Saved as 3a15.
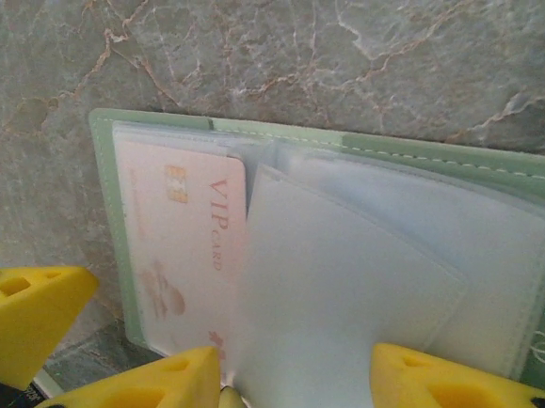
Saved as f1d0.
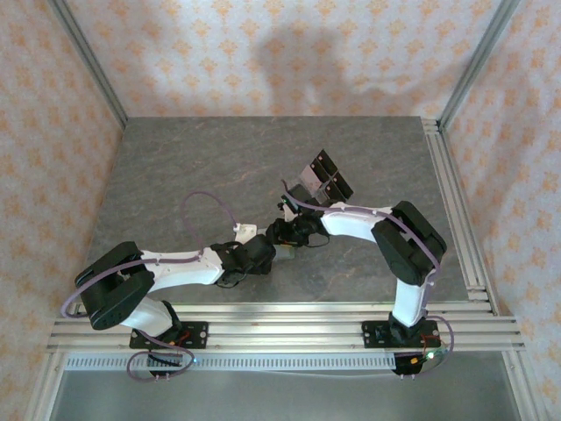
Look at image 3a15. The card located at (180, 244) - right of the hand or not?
nope
